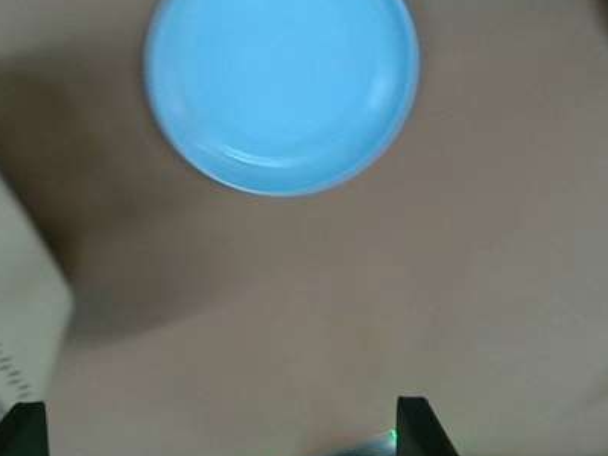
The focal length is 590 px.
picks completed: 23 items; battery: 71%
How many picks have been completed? 23 items have been picked so far.
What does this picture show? A blue plate lies on a plain brownish surface, with part of a pale object with dark slots at the left and dark gripper tips at the bottom edge.
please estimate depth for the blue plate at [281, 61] 44.3 centimeters
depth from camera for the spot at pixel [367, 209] 52.9 centimeters
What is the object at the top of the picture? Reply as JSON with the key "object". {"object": "plate"}
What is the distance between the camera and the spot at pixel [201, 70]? 43.5 centimeters
